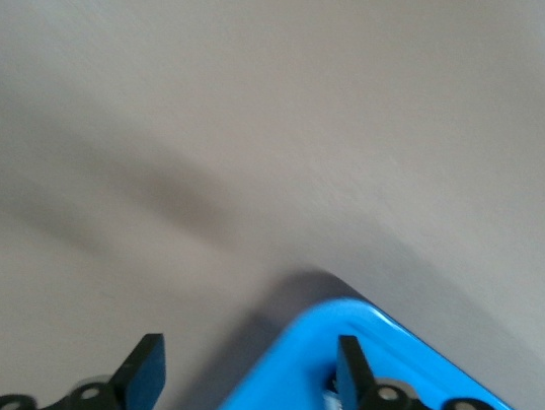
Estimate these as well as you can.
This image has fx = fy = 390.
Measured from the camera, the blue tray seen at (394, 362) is 0.279 m away.
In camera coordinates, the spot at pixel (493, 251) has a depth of 0.277 m.
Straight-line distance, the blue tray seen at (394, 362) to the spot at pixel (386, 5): 0.235 m.
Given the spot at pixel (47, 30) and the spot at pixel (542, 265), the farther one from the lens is the spot at pixel (542, 265).
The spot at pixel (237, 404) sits 0.233 m from the camera.
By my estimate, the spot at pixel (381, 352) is 0.275 m from the camera.
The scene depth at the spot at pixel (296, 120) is 0.232 m.
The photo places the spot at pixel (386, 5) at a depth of 0.226 m.
